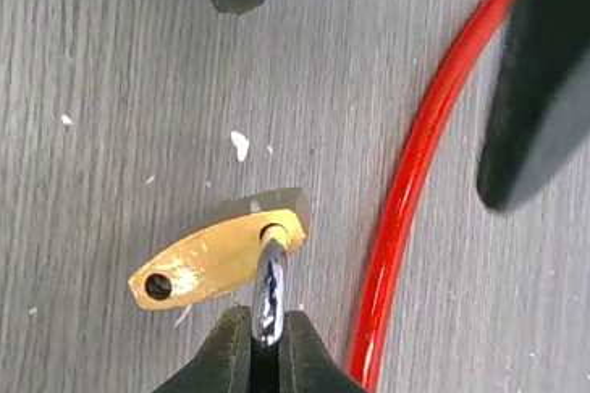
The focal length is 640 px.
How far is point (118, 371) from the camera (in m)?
0.215
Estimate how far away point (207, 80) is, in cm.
22.6
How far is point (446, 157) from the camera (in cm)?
29.2
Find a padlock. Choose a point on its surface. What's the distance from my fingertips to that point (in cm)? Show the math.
Where the fingertips would meet: pixel (264, 323), depth ≈ 14.9 cm
Padlock: pixel (212, 259), depth ≈ 16.0 cm
Ahead = object depth − fingertip depth = 16.0 − 14.9 = 1.1 cm
Right of the fingertips ≈ -1.3 cm
Down from the fingertips ≈ -1.5 cm
Total distance = √(ahead² + right² + down²) = √(1.1² + (-1.3)² + (-1.5)²) = 2.3 cm
